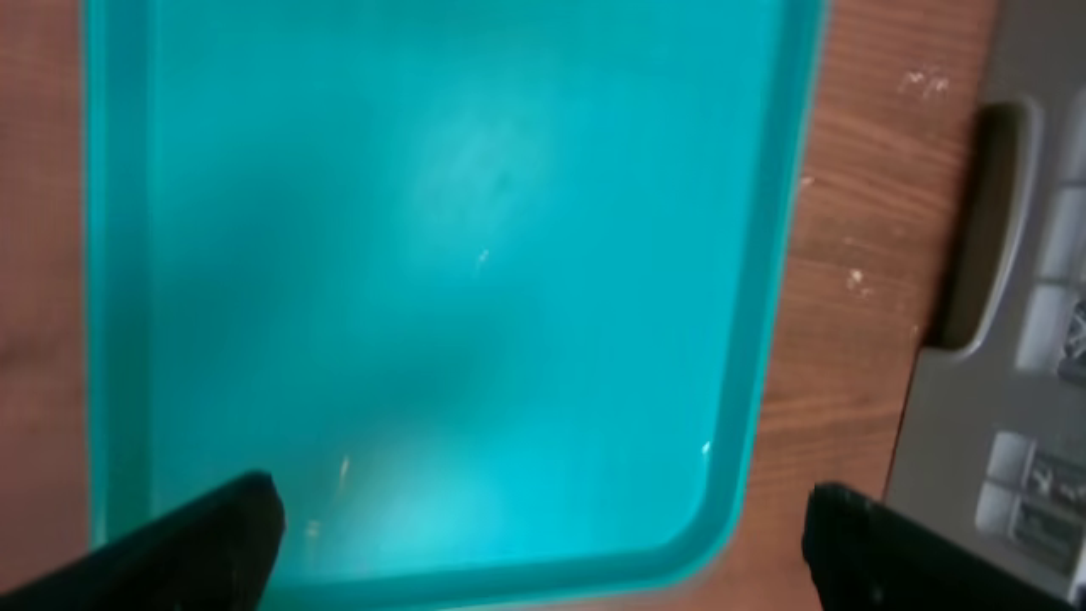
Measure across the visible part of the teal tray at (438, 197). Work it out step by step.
Real size ≈ 30.2 cm
Edges: (89, 304), (774, 304)
Size in pixels = 774 - 89 = 685 px
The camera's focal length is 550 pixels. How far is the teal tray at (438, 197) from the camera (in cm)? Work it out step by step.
Depth = focal length × real size / size in pixels = 550 × 30.2 / 685 = 24.2 cm
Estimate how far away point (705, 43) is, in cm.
26.9
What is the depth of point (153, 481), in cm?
22.5
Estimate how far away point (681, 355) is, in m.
0.297
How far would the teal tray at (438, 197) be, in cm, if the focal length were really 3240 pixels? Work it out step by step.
Depth = focal length × real size / size in pixels = 3240 × 30.2 / 685 = 142.8 cm
